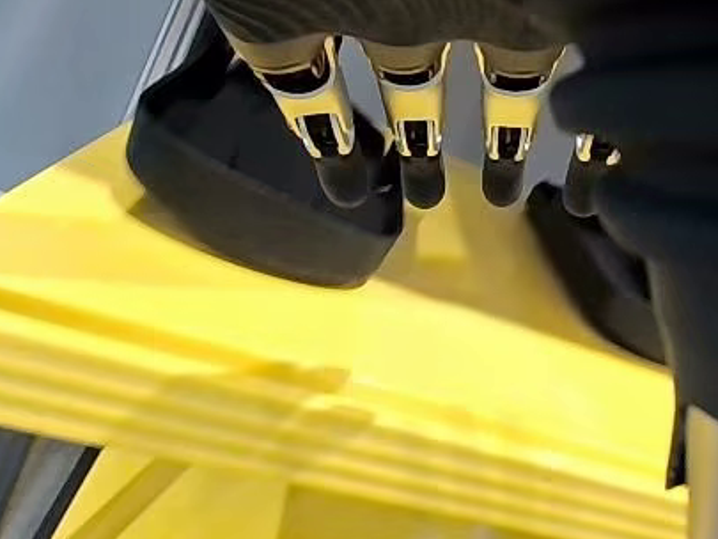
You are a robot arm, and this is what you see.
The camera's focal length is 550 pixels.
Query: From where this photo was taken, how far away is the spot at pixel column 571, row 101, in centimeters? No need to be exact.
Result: 7 cm
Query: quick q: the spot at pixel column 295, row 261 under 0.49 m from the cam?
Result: yes
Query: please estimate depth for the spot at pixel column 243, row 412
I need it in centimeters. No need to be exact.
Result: 22 cm
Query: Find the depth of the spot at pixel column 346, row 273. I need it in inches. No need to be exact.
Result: 11 in
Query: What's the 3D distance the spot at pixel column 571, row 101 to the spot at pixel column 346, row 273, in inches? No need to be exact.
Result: 9 in
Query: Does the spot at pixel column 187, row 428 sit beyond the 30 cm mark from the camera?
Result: no
